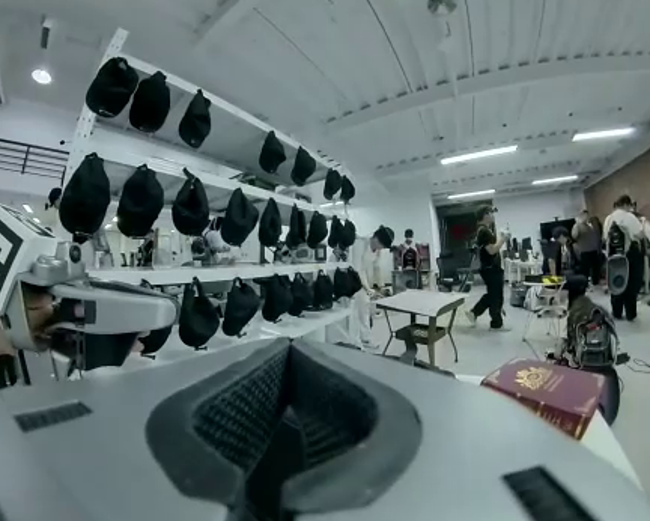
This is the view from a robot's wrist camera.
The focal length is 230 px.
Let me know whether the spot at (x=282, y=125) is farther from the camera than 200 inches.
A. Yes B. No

B

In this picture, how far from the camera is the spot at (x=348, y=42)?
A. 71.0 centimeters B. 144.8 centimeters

B

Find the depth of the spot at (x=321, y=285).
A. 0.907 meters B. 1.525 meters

B

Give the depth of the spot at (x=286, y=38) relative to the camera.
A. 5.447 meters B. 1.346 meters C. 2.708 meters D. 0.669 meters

B

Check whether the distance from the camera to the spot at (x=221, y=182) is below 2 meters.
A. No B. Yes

B

